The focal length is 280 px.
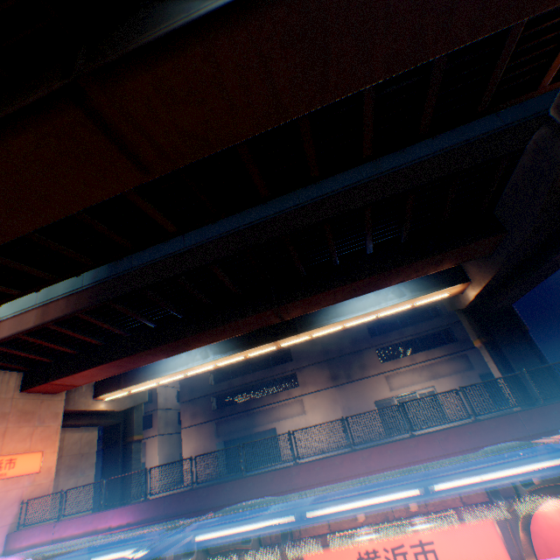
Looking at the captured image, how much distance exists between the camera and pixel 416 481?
17.0 ft

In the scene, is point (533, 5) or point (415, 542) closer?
point (533, 5)

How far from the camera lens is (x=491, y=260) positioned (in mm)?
14492

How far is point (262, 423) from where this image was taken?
3250 centimetres

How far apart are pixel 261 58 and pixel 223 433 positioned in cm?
3656

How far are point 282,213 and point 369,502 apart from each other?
9993 mm

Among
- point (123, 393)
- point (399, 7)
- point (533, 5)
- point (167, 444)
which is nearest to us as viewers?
point (399, 7)

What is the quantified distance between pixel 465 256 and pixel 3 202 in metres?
17.1

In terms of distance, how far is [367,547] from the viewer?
987 centimetres

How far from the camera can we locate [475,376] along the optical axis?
93.5 ft

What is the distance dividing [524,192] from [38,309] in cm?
2230

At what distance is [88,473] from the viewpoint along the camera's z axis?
2162 centimetres

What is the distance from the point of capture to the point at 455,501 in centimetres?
991

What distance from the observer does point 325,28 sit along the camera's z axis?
4617 mm

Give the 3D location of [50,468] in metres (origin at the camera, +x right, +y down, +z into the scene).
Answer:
(-13.68, 11.23, 16.67)

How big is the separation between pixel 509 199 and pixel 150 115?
1381cm

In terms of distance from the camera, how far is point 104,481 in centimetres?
1412

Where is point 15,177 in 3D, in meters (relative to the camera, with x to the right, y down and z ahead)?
(-5.28, -2.05, 5.59)

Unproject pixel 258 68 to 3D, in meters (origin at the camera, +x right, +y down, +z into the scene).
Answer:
(-0.38, -3.70, 4.90)

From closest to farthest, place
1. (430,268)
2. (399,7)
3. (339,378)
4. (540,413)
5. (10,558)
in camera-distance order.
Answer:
(399,7), (10,558), (540,413), (430,268), (339,378)

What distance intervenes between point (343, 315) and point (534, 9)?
50.3 ft

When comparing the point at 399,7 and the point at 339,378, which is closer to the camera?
the point at 399,7

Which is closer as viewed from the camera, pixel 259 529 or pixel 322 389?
pixel 259 529
